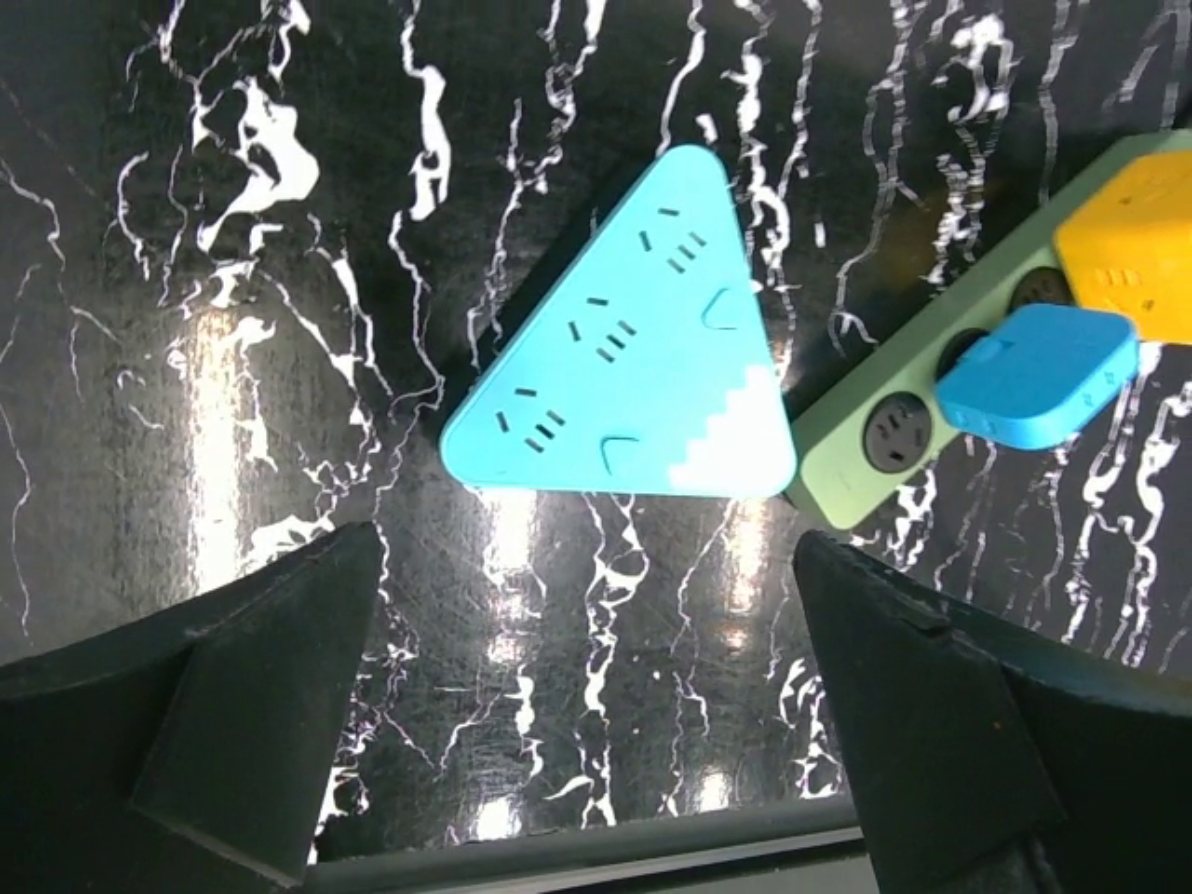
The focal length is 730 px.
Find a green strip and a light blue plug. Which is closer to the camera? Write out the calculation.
Green strip: at (891, 433), depth ~ 31.6 cm
Light blue plug: at (1036, 371), depth ~ 28.1 cm
Compare the depths: 28.1 < 31.6
Answer: light blue plug
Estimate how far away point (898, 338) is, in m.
0.336
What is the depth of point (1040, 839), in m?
0.071
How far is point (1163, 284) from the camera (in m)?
0.285
